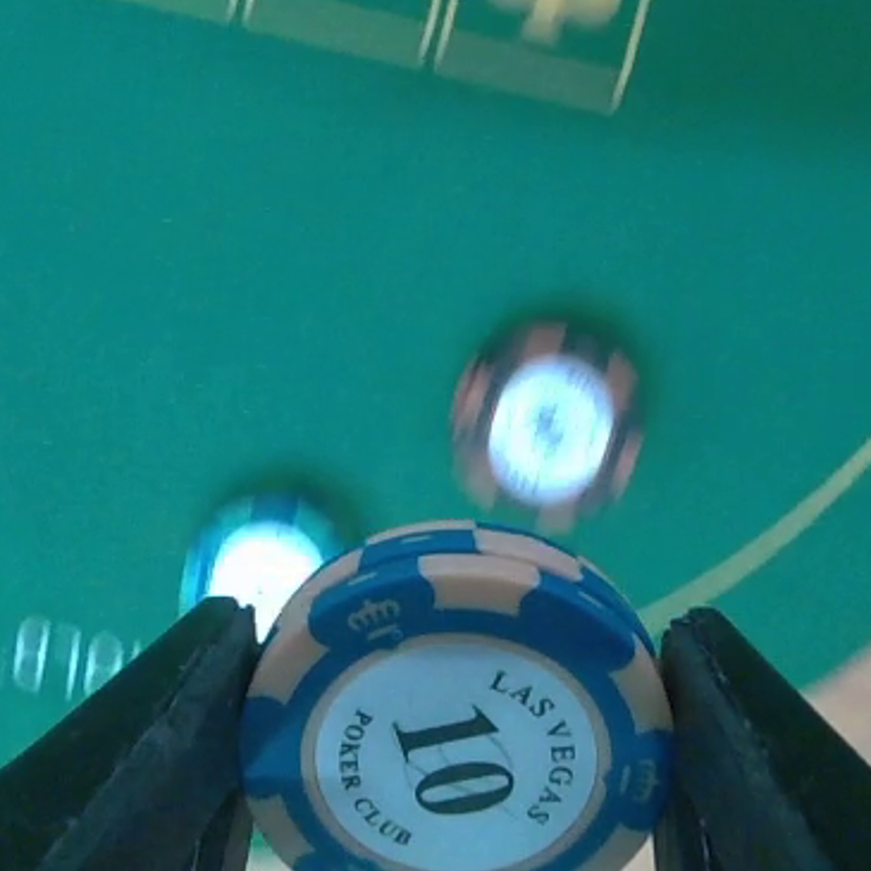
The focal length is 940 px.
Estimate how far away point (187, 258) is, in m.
0.221
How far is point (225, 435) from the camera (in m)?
0.224
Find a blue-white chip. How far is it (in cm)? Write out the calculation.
Position in the image: (456, 719)
Edge pixels: (244, 720), (669, 720)
Span in the image = 669 - 244 = 425 px
True span ≈ 4.0 cm
Depth = focal length × true span / span in the image = 940 × 4.0 / 425 = 8.8 cm
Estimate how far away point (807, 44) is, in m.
0.208
